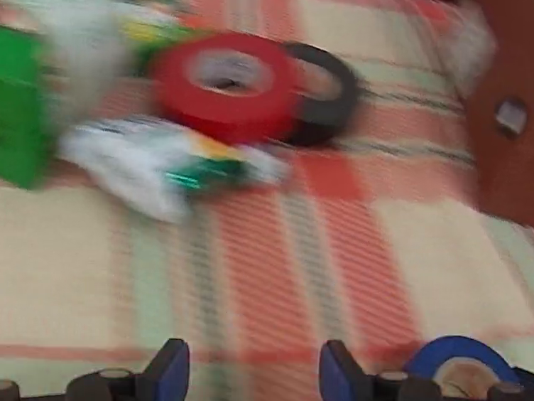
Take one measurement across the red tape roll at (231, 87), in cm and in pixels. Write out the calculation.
Actual size: about 7.0 cm
Opposite edges: (155, 88), (300, 88)
Size in the image = 300 - 155 = 145 px
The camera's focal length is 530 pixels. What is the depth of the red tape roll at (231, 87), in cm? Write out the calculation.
Distance = focal length * actual size / size in the image = 530 * 7.0 / 145 = 25.6 cm
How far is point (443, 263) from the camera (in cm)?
24.7
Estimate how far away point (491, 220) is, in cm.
27.7
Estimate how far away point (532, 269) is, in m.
0.26
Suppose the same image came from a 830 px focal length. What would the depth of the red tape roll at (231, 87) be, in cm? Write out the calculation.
Distance = focal length * actual size / size in the image = 830 * 7.0 / 145 = 40.1 cm
